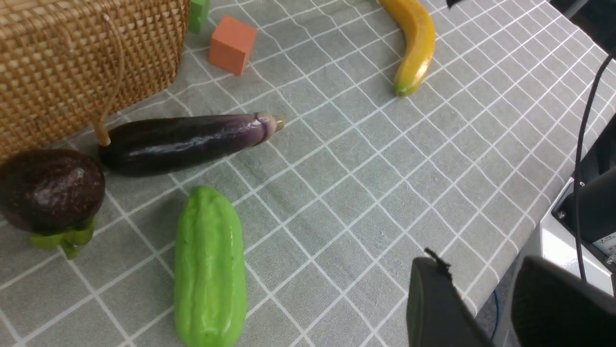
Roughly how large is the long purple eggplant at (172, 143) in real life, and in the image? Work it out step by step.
True size ≈ 16.8 cm
Edges: (98, 154), (281, 128)
Apparent size = √((281 - 98)² + (154 - 128)²) = 185 px
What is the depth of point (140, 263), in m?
0.318
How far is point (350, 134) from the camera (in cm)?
46.5
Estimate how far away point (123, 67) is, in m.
0.328
